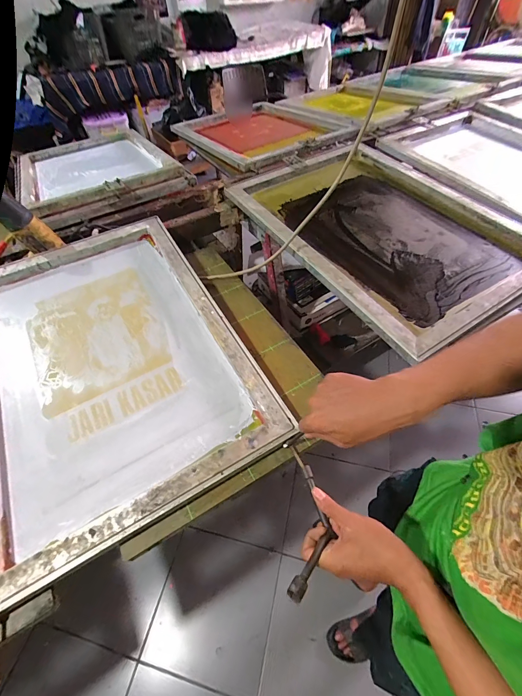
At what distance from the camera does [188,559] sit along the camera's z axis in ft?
4.039

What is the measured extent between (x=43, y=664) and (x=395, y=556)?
147.1 cm

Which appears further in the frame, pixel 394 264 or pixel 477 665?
pixel 394 264

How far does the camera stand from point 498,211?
0.836 metres

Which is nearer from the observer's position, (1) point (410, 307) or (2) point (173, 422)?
(2) point (173, 422)

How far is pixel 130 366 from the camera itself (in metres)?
0.595

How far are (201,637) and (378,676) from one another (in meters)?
0.749

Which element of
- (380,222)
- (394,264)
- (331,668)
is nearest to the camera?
(394,264)

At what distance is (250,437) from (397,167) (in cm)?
102.2

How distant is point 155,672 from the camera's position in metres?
1.047

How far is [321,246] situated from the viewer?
785mm

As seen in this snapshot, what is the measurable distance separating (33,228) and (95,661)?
59.41 inches

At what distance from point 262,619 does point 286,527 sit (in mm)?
303

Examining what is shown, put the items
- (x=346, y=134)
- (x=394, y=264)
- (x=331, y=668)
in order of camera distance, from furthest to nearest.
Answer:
(x=346, y=134) → (x=331, y=668) → (x=394, y=264)

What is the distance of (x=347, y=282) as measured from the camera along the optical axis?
2.240 feet

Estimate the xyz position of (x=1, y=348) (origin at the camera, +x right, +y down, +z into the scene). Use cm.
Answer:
(-54.7, 0.2, 63.8)

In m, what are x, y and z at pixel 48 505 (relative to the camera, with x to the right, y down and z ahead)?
(-0.318, 0.235, 0.454)

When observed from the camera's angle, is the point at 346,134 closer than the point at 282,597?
No

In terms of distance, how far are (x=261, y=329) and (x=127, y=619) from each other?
4.181 ft

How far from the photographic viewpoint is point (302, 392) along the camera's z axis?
0.553m

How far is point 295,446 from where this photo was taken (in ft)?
1.602

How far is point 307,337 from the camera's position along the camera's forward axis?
1.569 meters

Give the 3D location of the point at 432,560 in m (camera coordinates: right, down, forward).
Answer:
(0.222, 0.274, 0.392)
